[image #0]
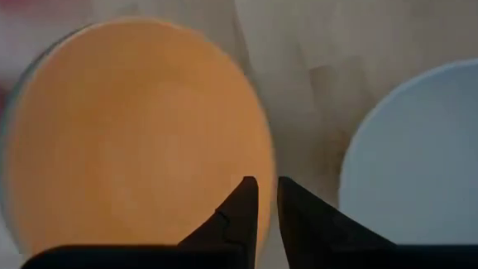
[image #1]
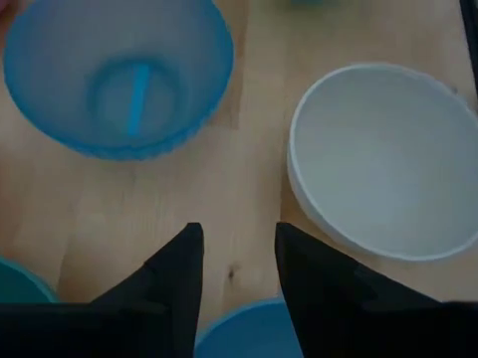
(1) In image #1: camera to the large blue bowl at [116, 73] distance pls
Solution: About 11.9 in from the camera.
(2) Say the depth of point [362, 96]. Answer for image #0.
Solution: Looks like 8.5 in.
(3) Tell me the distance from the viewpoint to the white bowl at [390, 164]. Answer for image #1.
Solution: Estimated at 11.8 in.
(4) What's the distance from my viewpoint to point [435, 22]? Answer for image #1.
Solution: Somewhere near 15.4 in.
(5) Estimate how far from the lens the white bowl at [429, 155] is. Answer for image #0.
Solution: Maybe 7.3 in.
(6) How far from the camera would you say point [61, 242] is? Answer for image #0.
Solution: Somewhere near 7.1 in.
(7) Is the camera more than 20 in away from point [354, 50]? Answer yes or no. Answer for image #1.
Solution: no
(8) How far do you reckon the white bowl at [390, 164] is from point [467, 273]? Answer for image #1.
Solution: Around 4.5 in, point to point.
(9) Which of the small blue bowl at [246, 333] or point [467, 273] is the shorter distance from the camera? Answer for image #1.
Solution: The small blue bowl at [246, 333] is closer.
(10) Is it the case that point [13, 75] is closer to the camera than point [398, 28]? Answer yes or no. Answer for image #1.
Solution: yes
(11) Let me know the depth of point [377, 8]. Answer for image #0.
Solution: It's 8.5 in away.
